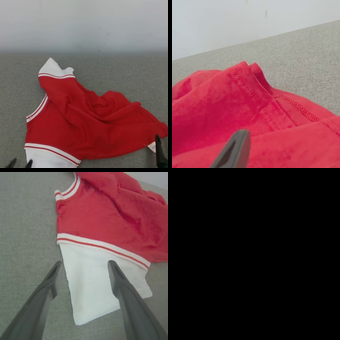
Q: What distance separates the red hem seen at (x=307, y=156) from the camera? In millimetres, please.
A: 155
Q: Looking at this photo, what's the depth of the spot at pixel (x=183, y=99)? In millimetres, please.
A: 217
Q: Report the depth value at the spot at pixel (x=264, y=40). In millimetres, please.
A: 419
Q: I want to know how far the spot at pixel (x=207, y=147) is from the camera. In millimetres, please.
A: 198
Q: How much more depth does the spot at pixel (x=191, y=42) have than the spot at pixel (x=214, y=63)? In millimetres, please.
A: 292
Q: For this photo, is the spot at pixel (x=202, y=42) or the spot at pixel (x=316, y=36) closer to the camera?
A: spot at pixel (x=316, y=36)
